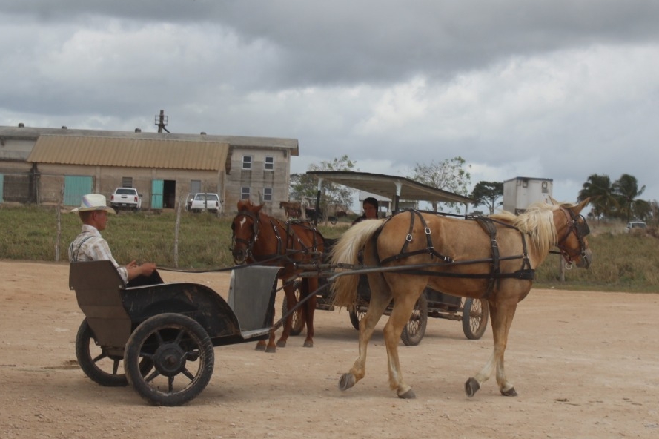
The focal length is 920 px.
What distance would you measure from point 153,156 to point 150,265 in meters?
46.9

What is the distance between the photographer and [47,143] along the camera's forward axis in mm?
55421

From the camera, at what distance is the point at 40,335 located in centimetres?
1261

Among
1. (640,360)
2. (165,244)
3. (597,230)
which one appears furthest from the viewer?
(597,230)

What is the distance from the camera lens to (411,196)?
1502cm

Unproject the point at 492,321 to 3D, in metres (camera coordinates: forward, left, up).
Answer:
(9.29, -1.66, -1.04)

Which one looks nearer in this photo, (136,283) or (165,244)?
(136,283)

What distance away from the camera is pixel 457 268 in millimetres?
9104

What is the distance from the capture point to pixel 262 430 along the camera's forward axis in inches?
278

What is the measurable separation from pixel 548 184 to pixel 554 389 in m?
39.2

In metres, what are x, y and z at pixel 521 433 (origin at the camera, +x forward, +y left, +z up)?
(7.21, -1.51, -1.69)

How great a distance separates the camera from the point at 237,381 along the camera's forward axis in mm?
9474

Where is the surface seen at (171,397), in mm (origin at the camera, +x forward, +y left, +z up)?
(7875, 1324, -1493)

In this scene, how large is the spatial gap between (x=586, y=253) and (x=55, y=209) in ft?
121

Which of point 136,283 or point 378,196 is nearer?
point 136,283

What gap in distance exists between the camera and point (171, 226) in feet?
120

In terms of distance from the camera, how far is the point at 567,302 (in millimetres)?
20444

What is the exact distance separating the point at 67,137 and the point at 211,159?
927 centimetres

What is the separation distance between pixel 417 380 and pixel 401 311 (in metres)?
1.38

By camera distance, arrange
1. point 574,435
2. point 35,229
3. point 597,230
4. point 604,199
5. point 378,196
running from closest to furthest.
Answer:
point 574,435
point 378,196
point 35,229
point 597,230
point 604,199

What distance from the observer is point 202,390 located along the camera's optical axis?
8198mm

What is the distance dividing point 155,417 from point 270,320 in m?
1.87

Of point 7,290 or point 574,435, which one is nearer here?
point 574,435
